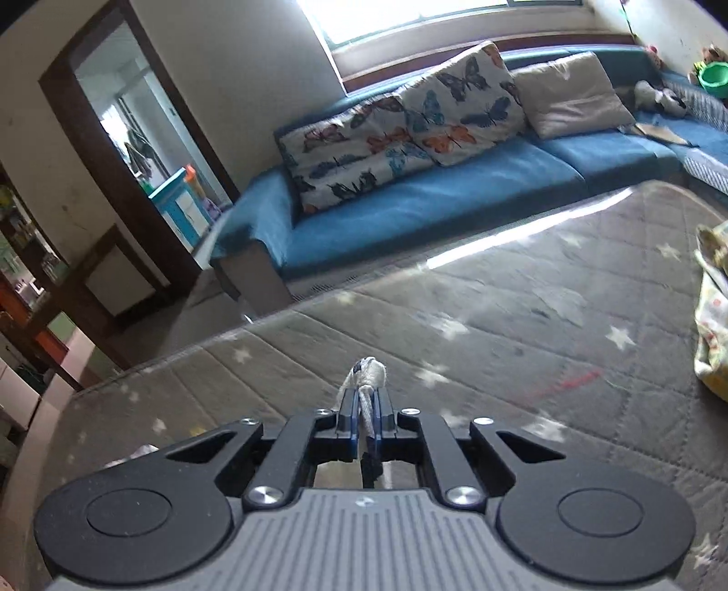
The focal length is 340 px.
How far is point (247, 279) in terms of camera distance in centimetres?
114.8

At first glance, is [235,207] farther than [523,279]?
Yes

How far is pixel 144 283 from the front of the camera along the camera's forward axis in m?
2.12

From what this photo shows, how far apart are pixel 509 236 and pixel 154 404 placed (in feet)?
1.61

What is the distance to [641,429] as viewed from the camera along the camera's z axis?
16.1 centimetres

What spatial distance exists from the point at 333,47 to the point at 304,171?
114.9cm

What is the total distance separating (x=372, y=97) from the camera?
135.1 centimetres

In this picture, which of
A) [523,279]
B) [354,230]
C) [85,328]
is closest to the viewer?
[523,279]

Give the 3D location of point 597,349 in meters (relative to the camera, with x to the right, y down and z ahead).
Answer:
(0.180, 0.024, 0.216)

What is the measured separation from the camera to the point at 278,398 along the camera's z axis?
0.31 meters

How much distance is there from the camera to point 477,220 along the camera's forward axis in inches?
39.57

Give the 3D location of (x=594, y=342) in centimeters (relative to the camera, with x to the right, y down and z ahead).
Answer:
(18.0, 1.9, 22.1)

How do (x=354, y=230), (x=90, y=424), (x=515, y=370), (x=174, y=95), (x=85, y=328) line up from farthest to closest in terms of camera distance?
(x=85, y=328) → (x=174, y=95) → (x=354, y=230) → (x=90, y=424) → (x=515, y=370)

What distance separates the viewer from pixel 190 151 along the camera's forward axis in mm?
3279

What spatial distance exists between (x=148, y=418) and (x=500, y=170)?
1.26m

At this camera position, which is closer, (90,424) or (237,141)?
(90,424)

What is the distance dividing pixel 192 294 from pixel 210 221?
138.5cm

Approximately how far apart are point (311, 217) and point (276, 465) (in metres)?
1.38

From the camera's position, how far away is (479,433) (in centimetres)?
8.3

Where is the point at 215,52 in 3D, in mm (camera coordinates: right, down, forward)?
(-759, -1363, 1209)

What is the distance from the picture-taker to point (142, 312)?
2.28 meters

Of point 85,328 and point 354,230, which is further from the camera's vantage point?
point 85,328

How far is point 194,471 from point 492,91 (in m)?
1.67
